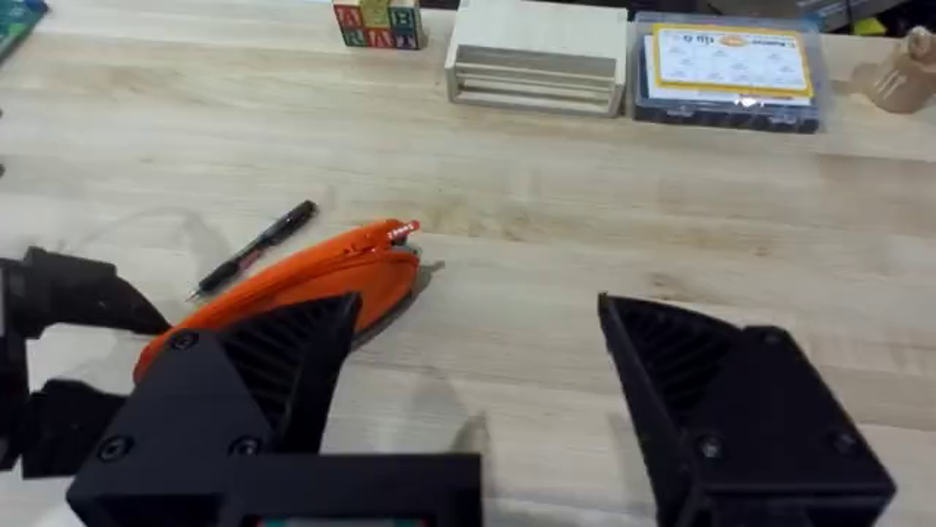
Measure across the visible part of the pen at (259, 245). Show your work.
True size ≈ 14.2 cm
Opposite edges: (189, 299), (314, 204)
Apparent size = √((314 - 189)² + (299 - 204)²) = 157 px
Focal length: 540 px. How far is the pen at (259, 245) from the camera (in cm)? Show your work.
Depth = focal length · true size / apparent size = 540 · 14.2 / 157 = 48.8 cm
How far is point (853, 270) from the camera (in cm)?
49.5
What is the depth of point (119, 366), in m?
0.47
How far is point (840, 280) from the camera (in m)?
0.49
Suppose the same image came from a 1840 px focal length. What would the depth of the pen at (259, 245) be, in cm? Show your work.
Depth = focal length · true size / apparent size = 1840 · 14.2 / 157 = 166.4 cm
